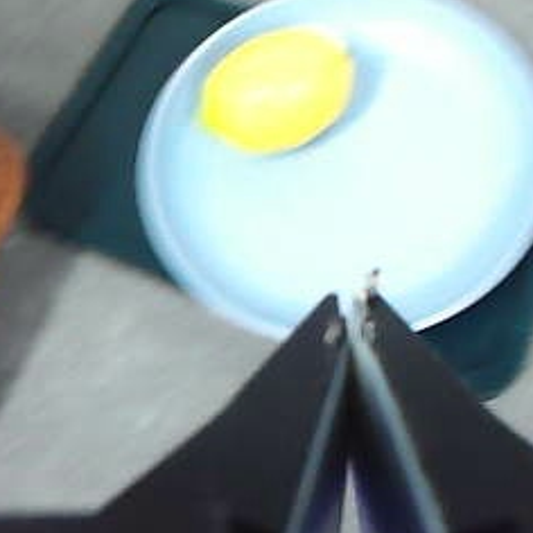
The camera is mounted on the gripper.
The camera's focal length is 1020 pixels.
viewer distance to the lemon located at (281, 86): 18.9 inches
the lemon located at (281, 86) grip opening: 2.8 inches
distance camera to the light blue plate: 19.8 inches
